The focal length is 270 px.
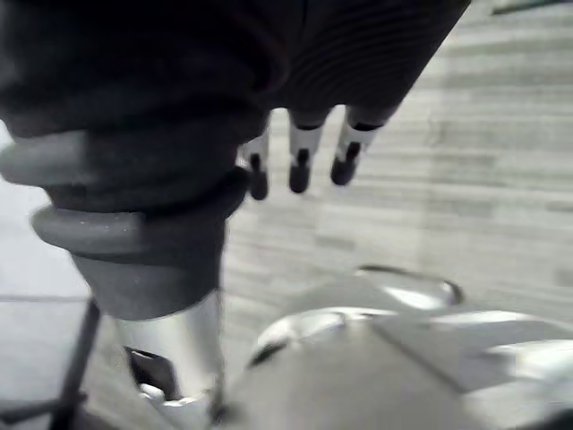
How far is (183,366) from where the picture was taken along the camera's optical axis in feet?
0.249

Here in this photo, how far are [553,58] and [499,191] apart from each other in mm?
295

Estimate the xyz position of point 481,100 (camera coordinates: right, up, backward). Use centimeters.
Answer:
(41.5, 25.3, -54.4)

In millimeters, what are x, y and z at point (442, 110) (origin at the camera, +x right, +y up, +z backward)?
(350, 242, -568)

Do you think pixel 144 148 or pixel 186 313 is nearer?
pixel 144 148

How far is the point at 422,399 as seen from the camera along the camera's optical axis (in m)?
0.173

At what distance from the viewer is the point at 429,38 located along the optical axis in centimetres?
7.4

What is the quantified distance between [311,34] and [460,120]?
0.633 m

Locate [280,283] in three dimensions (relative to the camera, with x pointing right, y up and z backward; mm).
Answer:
(8, -135, -627)

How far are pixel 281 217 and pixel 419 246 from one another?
30.7 centimetres

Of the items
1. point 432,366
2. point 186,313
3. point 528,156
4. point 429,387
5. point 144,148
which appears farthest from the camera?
point 528,156

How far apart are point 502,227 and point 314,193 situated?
362mm

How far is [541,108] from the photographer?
1.638ft

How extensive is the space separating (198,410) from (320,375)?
0.094 meters

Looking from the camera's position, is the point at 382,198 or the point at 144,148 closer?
the point at 144,148

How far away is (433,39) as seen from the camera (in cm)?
7.6

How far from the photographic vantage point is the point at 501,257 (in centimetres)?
46.9

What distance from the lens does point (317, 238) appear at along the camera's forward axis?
613 millimetres

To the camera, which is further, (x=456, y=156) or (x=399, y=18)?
(x=456, y=156)

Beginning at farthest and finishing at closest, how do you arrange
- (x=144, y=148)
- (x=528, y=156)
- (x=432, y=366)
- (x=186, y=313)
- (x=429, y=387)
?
(x=528, y=156) → (x=432, y=366) → (x=429, y=387) → (x=186, y=313) → (x=144, y=148)

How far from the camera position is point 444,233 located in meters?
0.514

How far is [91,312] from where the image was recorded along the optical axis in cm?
76.6

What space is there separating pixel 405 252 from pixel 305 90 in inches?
20.33
